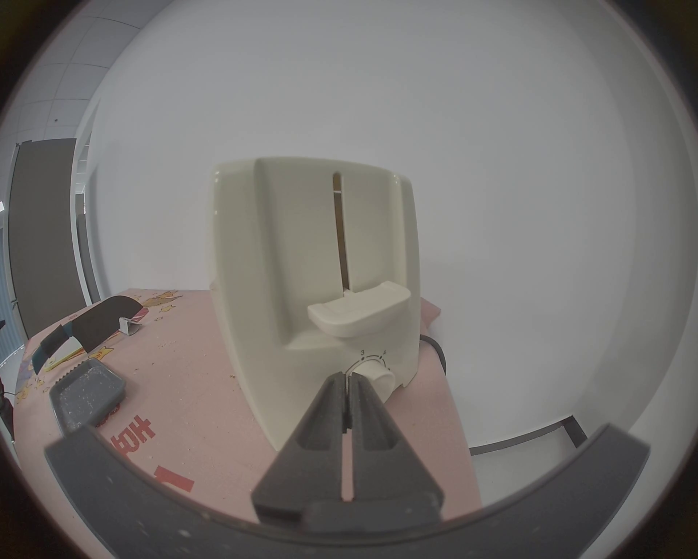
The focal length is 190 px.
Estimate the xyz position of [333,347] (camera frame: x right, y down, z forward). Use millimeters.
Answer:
(-7, 33, 89)

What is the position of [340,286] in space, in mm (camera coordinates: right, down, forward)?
(-4, 3, 92)

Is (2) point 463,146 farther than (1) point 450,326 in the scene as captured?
No

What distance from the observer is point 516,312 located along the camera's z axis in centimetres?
32.4

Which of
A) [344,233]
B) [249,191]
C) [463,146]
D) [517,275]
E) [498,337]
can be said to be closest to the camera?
[249,191]

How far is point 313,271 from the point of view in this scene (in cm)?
8.3

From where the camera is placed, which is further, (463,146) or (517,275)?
(517,275)

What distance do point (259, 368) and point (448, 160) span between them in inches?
15.66

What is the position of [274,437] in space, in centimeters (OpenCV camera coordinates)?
(-4.3, 9.2, 8.5)

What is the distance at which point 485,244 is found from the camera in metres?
0.308

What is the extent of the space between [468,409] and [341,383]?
545 mm

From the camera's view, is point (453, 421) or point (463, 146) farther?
point (463, 146)

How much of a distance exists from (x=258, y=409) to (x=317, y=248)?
0.087 m

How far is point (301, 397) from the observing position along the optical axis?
86 mm

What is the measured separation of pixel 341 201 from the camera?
0.089 m

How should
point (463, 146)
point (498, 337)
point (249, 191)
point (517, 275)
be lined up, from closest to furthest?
point (249, 191) → point (463, 146) → point (517, 275) → point (498, 337)

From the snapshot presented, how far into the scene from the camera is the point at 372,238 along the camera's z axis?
100mm

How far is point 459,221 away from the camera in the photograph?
309 mm

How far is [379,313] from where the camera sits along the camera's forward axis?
0.257 feet

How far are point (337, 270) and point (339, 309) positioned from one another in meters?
0.020

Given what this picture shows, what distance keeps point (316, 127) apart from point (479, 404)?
76.2cm

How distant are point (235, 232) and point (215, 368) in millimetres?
186

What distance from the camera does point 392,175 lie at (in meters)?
0.101
